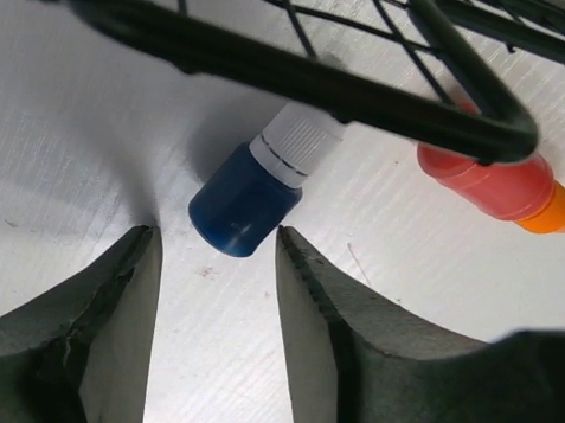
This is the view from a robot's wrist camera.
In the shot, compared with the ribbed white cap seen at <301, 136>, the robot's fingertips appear lower.
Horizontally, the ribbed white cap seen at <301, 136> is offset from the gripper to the right.
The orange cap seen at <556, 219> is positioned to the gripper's right.
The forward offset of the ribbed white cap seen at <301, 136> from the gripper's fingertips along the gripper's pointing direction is 8 millimetres.
